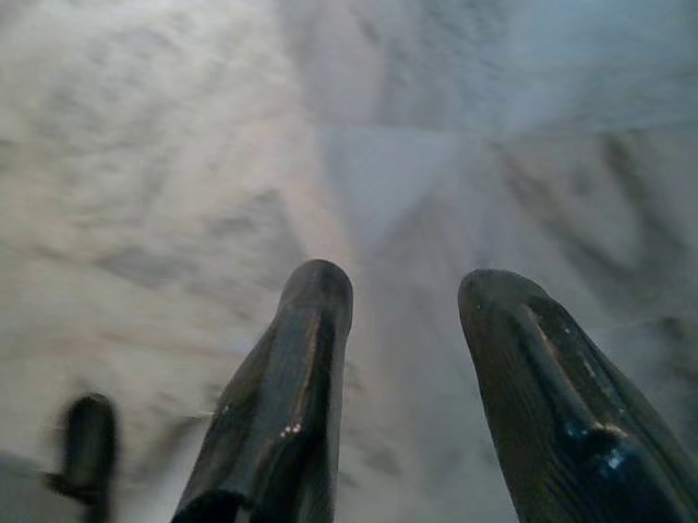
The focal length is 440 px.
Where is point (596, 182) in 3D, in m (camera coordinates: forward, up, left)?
(0.842, 0.142, -0.472)

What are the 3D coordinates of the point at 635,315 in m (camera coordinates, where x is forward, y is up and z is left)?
(0.829, -0.111, -0.539)

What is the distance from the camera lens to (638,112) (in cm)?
85.9

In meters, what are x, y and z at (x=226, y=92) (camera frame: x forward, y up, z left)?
(0.668, 0.249, 0.186)

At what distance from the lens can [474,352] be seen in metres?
0.089

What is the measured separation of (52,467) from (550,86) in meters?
1.020

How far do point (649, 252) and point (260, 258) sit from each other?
73.4cm

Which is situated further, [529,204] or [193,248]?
[529,204]

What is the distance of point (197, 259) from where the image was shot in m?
0.635

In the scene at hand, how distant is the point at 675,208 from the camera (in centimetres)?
85.6

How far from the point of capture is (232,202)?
650 millimetres

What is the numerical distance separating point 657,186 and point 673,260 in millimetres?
147

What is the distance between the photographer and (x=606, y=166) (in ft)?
2.778

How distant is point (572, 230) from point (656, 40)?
0.426m

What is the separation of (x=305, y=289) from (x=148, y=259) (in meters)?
0.619

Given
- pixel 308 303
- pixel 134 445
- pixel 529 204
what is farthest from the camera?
pixel 529 204

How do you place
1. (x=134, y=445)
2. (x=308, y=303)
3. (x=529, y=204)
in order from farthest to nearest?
(x=529, y=204)
(x=134, y=445)
(x=308, y=303)

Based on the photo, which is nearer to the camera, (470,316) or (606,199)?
(470,316)

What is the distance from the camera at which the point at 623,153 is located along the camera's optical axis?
855 millimetres

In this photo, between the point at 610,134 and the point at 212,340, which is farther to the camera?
the point at 610,134

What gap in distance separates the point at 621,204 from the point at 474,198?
0.304 m

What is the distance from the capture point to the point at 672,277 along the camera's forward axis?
84.6 centimetres

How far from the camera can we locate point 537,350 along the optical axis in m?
0.066
